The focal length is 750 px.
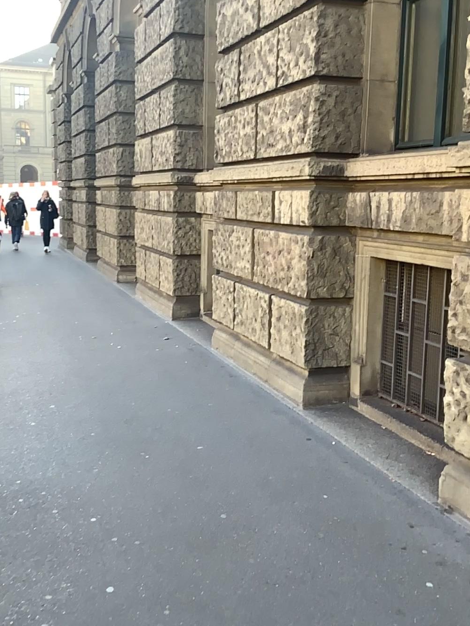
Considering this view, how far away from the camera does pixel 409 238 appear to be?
14.9 feet

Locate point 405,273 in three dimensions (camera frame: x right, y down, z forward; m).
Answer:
(1.10, -0.25, 4.85)

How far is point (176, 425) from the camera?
195 inches

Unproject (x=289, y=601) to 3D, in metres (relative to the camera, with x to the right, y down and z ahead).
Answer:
(0.20, 1.08, 2.82)

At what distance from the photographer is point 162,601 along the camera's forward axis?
9.16ft

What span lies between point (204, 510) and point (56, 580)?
2.94 feet

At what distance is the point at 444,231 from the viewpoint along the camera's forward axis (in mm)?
3987

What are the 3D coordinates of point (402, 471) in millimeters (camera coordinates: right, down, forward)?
(934, 886, 4216)

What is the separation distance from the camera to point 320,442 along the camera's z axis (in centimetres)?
474

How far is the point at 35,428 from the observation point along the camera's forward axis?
474 cm

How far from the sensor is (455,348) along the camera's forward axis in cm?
368

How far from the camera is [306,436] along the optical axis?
489 centimetres

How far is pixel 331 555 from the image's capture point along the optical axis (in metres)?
3.19

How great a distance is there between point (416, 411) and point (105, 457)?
2.01 metres
